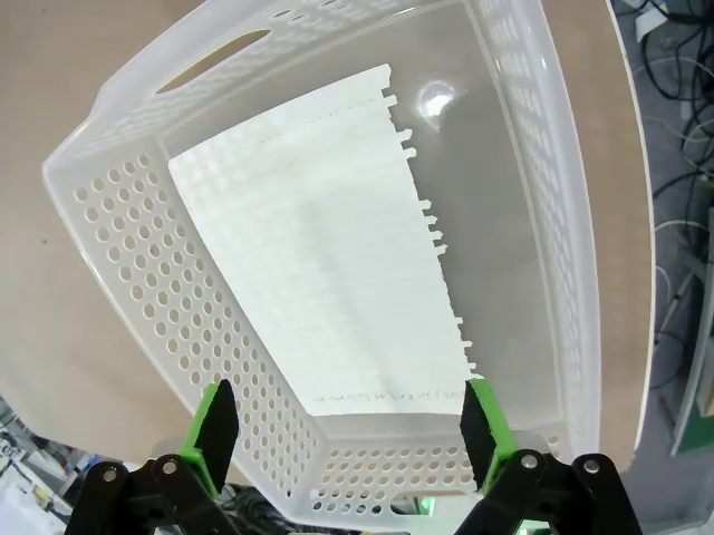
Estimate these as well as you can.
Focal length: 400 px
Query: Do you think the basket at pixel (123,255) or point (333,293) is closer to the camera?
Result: basket at pixel (123,255)
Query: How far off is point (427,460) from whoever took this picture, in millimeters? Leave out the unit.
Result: 265
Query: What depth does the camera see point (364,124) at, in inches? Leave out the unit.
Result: 7.0
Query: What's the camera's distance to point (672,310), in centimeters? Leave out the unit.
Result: 100.2
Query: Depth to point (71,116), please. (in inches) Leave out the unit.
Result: 8.6
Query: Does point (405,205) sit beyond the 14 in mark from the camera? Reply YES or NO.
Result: NO
